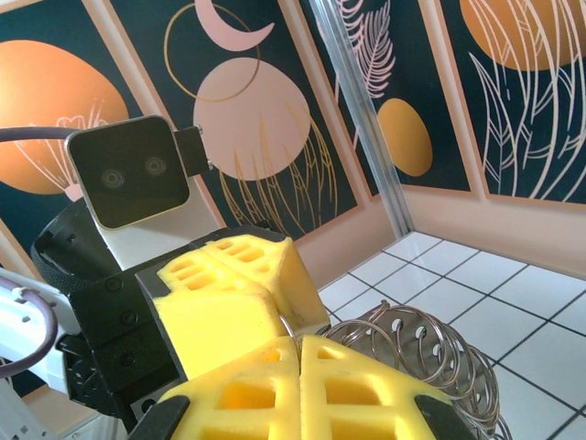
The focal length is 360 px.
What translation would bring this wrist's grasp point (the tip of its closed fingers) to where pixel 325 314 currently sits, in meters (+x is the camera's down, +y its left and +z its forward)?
(-0.004, -0.009, 0.026)

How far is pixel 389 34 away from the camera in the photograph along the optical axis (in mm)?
669

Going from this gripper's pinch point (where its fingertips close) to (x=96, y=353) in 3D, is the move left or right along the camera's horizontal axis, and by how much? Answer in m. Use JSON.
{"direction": "left", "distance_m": 0.083}

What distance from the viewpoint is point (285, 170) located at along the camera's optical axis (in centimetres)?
81.6

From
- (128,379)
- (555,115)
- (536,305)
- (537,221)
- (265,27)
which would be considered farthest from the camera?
(265,27)

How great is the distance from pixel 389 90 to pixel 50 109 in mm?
645

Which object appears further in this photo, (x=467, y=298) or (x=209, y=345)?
(x=467, y=298)

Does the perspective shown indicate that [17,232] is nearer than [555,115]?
No

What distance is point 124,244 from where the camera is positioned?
0.162 metres

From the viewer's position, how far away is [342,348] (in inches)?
3.22

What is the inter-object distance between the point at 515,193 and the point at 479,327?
9.19 inches

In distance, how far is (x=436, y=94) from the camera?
2.115ft

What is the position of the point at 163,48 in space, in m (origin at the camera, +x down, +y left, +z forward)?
(-0.335, 0.247, 0.685)

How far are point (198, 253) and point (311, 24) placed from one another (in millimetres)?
782

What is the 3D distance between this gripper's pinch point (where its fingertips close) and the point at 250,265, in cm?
3.5

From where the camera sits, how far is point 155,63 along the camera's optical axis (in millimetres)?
685

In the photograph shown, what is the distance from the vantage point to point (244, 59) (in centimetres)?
74.3

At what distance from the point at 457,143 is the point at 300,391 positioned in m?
0.687

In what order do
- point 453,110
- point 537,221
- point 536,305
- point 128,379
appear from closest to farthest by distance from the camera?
1. point 128,379
2. point 536,305
3. point 537,221
4. point 453,110

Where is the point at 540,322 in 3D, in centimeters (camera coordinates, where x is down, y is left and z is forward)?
(13.7, -34.5, 49.8)

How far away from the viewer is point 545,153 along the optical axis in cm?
51.7

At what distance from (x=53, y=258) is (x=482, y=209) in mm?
687

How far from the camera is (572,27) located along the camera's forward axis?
0.416 metres

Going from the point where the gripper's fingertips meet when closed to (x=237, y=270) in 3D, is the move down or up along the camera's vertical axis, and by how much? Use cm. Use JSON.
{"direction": "up", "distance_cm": 2.0}

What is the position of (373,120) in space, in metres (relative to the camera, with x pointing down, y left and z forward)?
(-0.239, -0.186, 0.837)

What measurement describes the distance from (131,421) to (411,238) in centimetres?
78.8

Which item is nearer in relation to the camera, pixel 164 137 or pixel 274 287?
pixel 274 287
